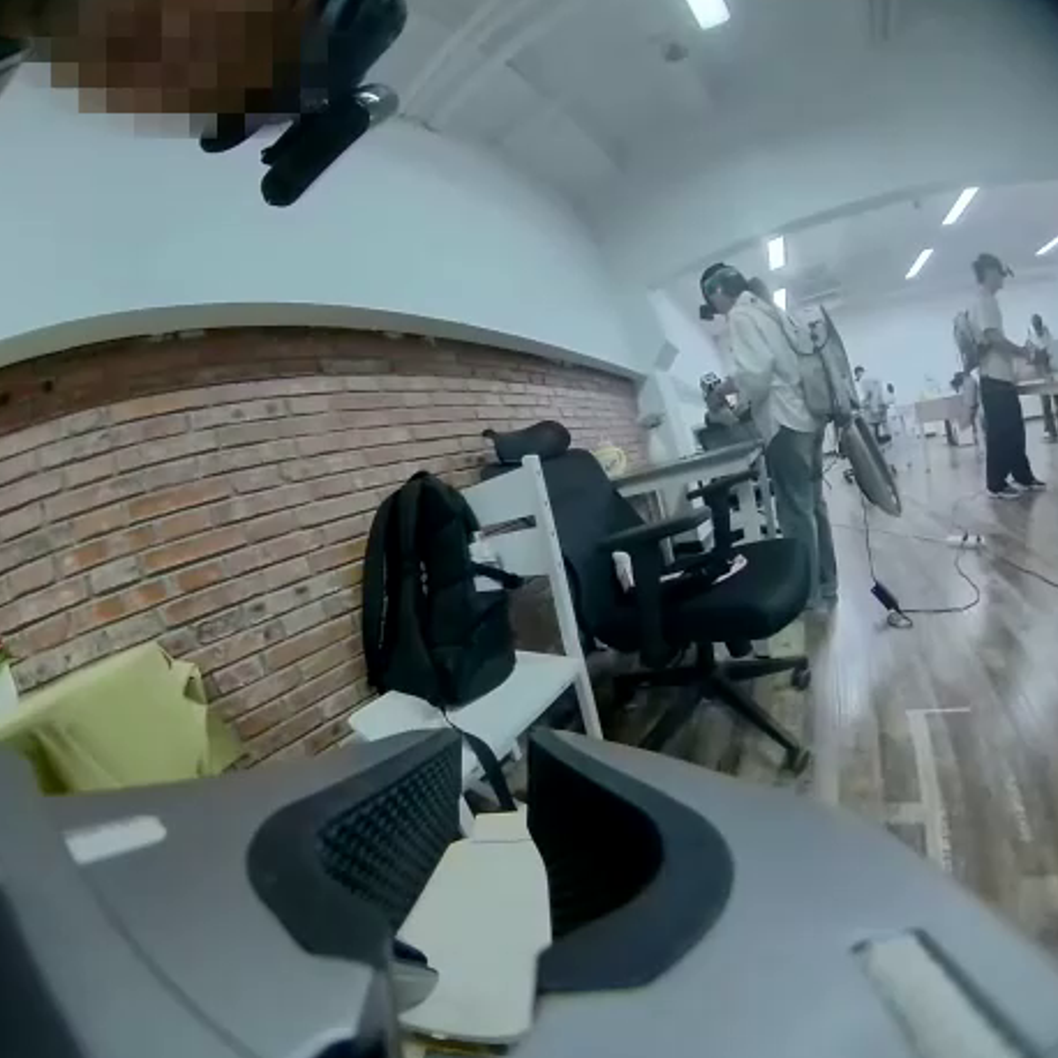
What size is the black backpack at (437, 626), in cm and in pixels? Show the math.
True size ~ 44.5 cm
Opposite edges: (432, 702), (449, 486)
Apparent size = sqrt((449 - 432)**2 + (702 - 486)**2) = 217 px
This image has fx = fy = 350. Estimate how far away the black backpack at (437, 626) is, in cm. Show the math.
Depth = focal length * true size / apparent size = 350 * 44.5 / 217 = 71.8 cm
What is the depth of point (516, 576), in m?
0.746
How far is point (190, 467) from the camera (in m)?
0.603
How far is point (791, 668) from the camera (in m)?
0.844
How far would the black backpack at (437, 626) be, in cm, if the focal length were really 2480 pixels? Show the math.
Depth = focal length * true size / apparent size = 2480 * 44.5 / 217 = 508.6 cm
